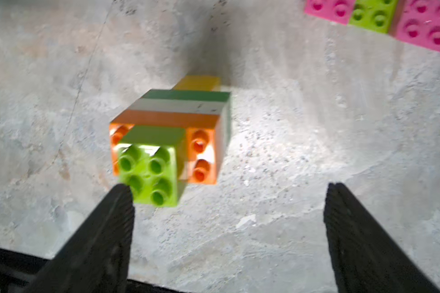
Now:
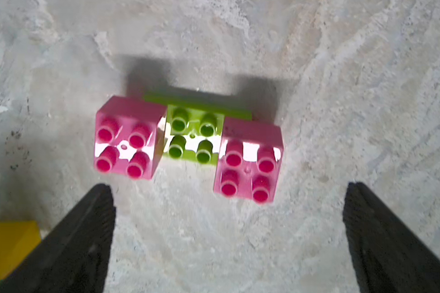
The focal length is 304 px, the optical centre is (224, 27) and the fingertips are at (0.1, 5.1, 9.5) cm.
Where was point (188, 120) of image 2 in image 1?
out of view
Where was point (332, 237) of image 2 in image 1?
out of view
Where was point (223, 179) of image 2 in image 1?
[406, 25]
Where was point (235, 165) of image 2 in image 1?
[420, 13]
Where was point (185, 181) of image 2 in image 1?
[350, 52]
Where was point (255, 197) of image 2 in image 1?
[434, 42]
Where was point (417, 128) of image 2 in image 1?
out of view
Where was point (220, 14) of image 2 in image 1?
out of view
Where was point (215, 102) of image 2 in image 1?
out of view
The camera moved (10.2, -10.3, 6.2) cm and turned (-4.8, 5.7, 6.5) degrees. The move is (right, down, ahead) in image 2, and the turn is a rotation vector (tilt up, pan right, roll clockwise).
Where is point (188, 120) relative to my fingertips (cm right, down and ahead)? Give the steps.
Match in image 1: out of view, so can't triangulate
Depth by eye: about 17.3 cm
Right of the camera: about -2.0 cm
Down from the camera: about 4.9 cm
From the fingertips = (right, down, depth) - fingertips = (-2.0, 4.9, 17.3) - (0.1, 5.1, 9.5) = (-2.1, -0.2, 7.8) cm
Between the fingers? no
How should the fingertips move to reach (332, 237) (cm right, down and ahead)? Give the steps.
Match in image 1: out of view, so can't triangulate
Depth by eye: about 19.7 cm
Right of the camera: about 7.0 cm
Down from the camera: about 12.7 cm
From the fingertips = (right, down, depth) - fingertips = (7.0, 12.7, 19.7) - (0.1, 5.1, 9.5) = (6.9, 7.6, 10.2) cm
Between the fingers? no
